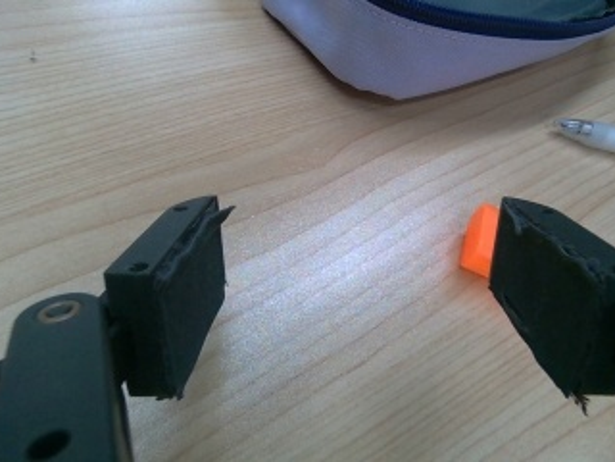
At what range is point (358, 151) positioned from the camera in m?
0.163

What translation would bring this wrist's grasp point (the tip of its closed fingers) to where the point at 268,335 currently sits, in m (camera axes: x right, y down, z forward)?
(-0.028, 0.028, 0.010)

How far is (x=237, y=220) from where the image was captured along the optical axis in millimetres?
138

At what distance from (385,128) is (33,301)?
0.442 ft

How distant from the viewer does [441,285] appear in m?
0.138

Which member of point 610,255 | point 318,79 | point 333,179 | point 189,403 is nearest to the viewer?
point 610,255

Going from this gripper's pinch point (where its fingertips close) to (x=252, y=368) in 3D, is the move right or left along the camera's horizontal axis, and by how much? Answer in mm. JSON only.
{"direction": "left", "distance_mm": 32}

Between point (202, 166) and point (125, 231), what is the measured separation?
1.34 inches

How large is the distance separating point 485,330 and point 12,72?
0.615 feet

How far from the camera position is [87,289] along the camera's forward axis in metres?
0.120

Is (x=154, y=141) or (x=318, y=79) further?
(x=318, y=79)

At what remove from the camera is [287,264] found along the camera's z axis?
0.437 ft

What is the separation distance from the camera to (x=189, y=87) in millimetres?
165

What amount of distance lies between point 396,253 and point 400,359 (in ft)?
0.118

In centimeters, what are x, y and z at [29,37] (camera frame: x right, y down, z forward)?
(-10.6, -7.4, 16.5)

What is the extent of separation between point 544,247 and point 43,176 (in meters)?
0.143

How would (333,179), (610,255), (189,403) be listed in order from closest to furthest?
(610,255)
(189,403)
(333,179)

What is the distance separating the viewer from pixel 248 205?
0.142 metres

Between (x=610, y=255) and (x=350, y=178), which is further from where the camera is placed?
(x=350, y=178)

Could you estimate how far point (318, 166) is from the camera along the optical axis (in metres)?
0.156

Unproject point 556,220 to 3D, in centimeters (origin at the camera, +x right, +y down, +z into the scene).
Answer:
(5.2, -0.2, 8.3)

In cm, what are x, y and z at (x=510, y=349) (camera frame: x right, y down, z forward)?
(6.5, 3.8, 13.0)

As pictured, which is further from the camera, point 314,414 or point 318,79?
point 318,79

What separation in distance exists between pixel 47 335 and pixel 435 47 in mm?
146

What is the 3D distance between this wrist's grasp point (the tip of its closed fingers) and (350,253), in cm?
2.9

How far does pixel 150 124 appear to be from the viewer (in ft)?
0.502

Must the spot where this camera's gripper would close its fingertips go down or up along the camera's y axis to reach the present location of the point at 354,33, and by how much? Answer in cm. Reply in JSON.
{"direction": "up", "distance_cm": 7.5}
